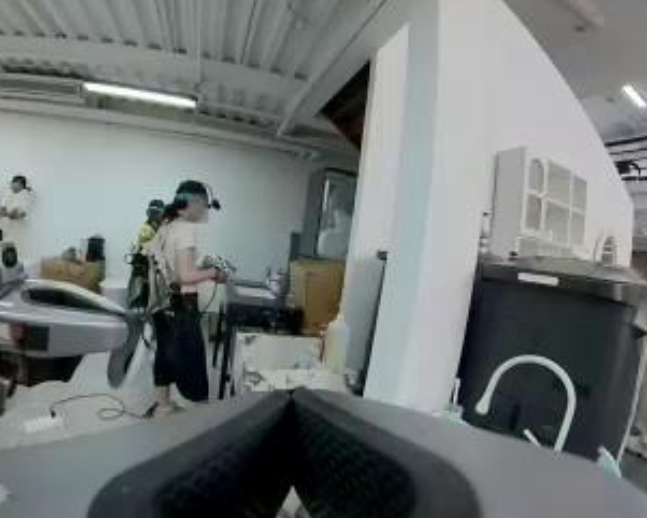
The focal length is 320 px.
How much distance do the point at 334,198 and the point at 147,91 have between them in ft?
7.025

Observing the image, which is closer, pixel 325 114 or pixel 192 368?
pixel 192 368

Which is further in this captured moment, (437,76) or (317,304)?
(317,304)

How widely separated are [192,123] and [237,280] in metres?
2.239

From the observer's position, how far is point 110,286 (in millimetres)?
3150

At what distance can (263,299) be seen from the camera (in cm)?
231.8

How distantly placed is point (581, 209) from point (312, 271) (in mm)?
2472

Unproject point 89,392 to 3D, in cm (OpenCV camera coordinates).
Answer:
(-164.9, 99.6, 193.6)

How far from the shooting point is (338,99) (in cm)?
301.0

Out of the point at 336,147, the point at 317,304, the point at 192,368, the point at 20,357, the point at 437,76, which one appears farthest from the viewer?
the point at 336,147

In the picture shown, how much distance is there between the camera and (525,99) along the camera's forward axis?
2374 mm

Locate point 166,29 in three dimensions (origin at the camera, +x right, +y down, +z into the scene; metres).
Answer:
(-1.290, -1.911, 2.136)

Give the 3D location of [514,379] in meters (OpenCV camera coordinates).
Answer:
(0.645, 0.411, 1.008)

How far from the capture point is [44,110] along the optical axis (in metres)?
2.972

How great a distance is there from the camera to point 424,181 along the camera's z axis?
3.501ft

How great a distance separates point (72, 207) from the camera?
3.379m

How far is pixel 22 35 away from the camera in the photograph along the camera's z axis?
6.252 ft

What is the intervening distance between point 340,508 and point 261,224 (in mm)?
4148

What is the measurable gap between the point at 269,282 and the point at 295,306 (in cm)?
59.4

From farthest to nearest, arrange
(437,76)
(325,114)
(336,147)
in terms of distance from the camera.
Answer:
(336,147), (325,114), (437,76)

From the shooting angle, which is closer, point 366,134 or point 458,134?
point 458,134

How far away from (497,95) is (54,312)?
9.625ft

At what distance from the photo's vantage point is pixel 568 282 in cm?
85.4
